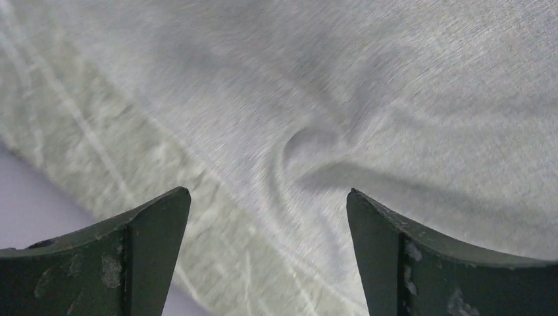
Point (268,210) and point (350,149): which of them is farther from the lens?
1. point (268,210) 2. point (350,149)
1. point (268,210)
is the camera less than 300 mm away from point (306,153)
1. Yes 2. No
1. Yes
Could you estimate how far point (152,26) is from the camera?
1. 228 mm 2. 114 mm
1. 228 mm
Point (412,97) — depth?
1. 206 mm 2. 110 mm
1. 206 mm
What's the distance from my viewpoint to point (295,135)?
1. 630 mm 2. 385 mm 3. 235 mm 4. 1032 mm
3. 235 mm
